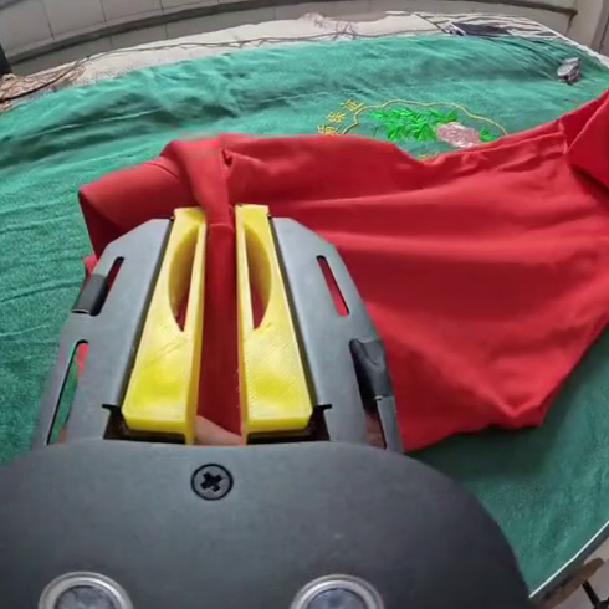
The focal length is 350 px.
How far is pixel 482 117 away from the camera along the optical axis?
43.3 centimetres

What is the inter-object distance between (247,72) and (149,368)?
20.66 inches

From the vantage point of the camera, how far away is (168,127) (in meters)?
0.398

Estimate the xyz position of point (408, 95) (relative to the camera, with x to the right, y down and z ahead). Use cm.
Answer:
(17.1, -29.9, 45.7)

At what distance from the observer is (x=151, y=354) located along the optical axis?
2.87 inches

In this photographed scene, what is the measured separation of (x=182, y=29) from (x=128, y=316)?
4.713ft

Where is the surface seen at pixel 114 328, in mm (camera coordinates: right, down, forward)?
(-43, 7, 74)

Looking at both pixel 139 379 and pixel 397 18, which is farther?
pixel 397 18

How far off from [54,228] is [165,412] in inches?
13.03

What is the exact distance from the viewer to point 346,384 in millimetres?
78

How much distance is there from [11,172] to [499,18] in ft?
4.309

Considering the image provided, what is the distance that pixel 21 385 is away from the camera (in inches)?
8.35

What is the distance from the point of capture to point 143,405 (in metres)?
0.066

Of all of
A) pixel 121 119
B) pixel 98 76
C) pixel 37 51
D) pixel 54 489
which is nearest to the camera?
pixel 54 489

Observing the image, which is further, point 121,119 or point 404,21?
point 404,21

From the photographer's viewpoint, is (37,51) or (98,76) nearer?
(98,76)

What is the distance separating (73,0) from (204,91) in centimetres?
103.8

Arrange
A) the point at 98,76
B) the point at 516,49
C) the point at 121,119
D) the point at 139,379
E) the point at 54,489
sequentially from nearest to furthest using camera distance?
the point at 54,489
the point at 139,379
the point at 121,119
the point at 98,76
the point at 516,49

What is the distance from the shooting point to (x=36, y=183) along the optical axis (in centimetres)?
32.6

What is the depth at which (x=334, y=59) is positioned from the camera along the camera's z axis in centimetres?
47.8

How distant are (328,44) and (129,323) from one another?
2.119 feet

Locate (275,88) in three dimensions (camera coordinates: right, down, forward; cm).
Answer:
(-3.2, -30.5, 43.4)

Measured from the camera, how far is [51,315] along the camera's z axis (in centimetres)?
24.3
